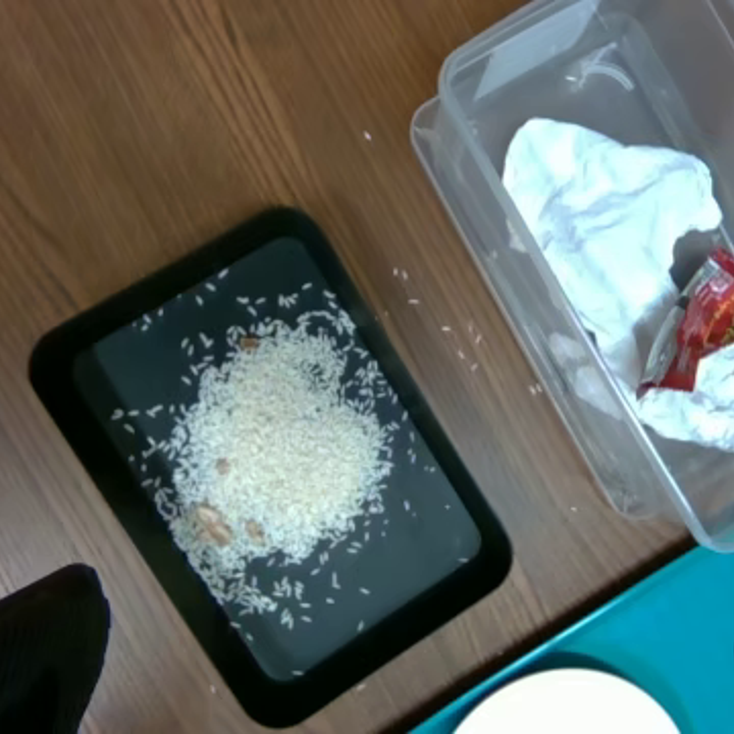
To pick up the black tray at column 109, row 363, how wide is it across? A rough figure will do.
Roughly 20 centimetres

